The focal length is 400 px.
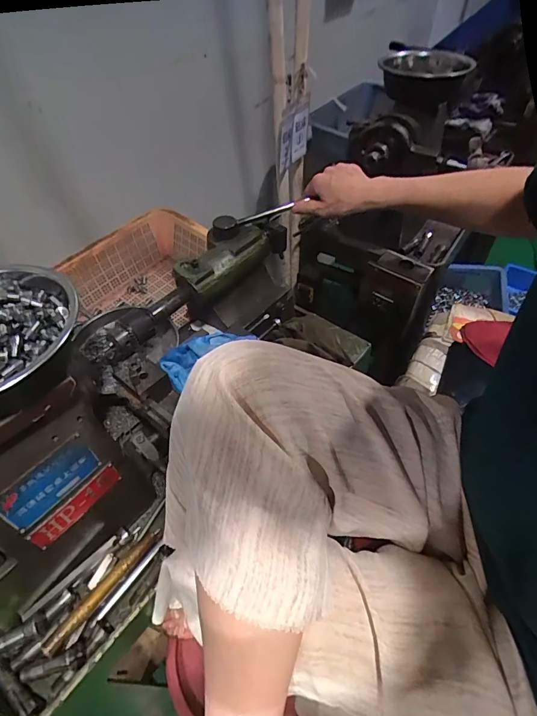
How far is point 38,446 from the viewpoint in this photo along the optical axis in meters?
0.397

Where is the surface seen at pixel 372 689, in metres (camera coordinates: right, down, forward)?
(0.085, 0.269, 0.323)

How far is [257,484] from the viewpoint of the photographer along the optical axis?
1.071ft

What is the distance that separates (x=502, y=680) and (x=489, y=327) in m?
0.594

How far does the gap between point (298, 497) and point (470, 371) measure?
19.78 inches

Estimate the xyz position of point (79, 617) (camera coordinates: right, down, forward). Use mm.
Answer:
(-222, 305, 466)

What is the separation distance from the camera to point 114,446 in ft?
1.558

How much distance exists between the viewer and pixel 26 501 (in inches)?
15.94

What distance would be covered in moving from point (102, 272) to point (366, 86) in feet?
3.523

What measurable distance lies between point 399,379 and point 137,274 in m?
0.570

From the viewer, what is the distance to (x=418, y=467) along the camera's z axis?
1.220 feet

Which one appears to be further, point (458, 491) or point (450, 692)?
point (458, 491)

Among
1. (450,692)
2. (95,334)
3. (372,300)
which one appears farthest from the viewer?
(372,300)

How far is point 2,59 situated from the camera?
1.751 feet

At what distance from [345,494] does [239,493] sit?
0.326 ft

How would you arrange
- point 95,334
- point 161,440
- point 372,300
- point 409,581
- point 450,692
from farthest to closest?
1. point 372,300
2. point 95,334
3. point 161,440
4. point 409,581
5. point 450,692

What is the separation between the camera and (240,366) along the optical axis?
1.079 ft

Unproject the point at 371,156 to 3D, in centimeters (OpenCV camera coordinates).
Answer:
(19.4, -38.1, 75.2)

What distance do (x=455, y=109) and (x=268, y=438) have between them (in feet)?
3.300

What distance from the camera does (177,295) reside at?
1.687 feet

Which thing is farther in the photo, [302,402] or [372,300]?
[372,300]

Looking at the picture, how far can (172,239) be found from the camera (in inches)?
33.25

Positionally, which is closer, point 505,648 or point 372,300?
point 505,648
